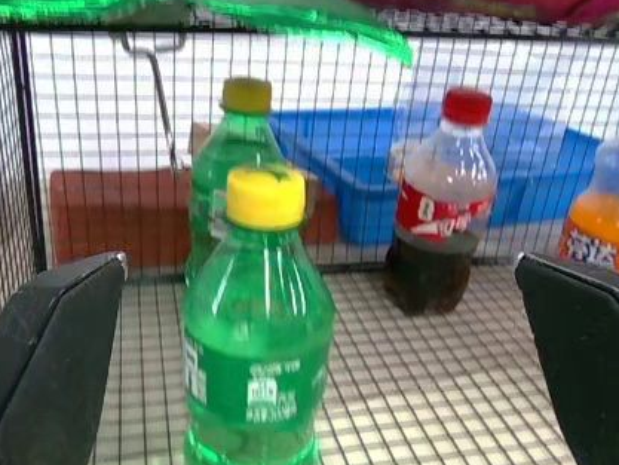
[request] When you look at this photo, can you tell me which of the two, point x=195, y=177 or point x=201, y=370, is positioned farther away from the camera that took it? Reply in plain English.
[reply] Seen from the camera, of point x=195, y=177 and point x=201, y=370 the further one is point x=195, y=177.
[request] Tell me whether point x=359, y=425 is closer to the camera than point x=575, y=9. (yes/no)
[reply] No
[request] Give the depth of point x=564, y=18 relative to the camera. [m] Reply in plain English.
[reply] The depth of point x=564, y=18 is 0.241 m.
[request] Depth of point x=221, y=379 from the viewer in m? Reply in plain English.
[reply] The camera depth at point x=221, y=379 is 0.221 m.
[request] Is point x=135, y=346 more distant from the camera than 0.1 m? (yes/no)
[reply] Yes
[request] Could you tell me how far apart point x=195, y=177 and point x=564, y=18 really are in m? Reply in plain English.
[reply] The real-world distance between point x=195, y=177 and point x=564, y=18 is approximately 0.216 m.
